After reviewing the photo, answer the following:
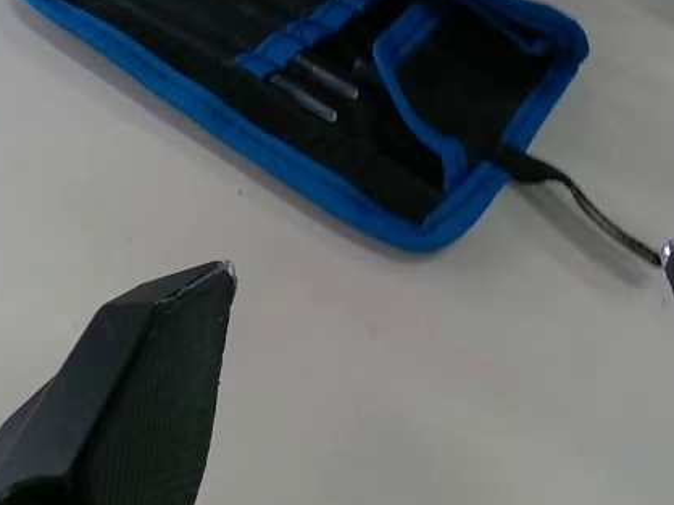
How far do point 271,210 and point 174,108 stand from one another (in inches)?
1.83

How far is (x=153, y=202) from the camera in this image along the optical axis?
0.174 metres

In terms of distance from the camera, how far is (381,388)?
15.8cm

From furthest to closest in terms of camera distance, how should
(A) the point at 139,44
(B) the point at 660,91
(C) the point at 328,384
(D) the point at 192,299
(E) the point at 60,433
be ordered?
(B) the point at 660,91, (A) the point at 139,44, (C) the point at 328,384, (D) the point at 192,299, (E) the point at 60,433

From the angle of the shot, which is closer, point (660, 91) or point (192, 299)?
point (192, 299)

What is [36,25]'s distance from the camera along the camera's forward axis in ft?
0.660

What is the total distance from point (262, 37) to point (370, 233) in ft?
0.282

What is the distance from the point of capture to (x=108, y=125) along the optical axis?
186mm

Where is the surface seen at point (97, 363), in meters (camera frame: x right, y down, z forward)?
(-0.025, 0.012, 0.069)

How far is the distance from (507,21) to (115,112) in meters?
0.169

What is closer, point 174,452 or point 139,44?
point 174,452

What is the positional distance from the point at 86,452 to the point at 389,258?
13.1 cm

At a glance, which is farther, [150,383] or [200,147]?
[200,147]

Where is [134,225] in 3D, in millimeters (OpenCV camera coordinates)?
(-52, -7, 168)

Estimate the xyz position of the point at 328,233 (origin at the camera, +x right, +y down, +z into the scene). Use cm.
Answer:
(-0.2, -0.6, 18.4)

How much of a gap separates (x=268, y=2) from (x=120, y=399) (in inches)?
7.93

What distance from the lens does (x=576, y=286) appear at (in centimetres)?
20.0

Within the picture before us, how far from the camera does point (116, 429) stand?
64mm

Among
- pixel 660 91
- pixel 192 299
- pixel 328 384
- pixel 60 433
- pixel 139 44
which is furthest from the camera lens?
pixel 660 91

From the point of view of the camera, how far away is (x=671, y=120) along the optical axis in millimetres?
282

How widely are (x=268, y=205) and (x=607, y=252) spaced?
0.385 ft

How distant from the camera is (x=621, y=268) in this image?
0.688 ft

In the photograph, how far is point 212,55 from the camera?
0.684 ft
